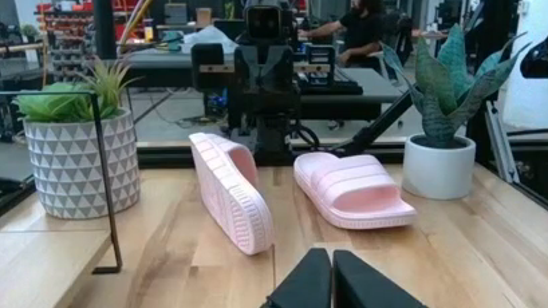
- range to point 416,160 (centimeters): 58.7
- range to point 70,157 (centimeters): 50.7
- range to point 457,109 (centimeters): 58.9
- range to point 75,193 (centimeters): 51.7
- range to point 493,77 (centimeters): 57.9
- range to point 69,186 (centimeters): 51.5
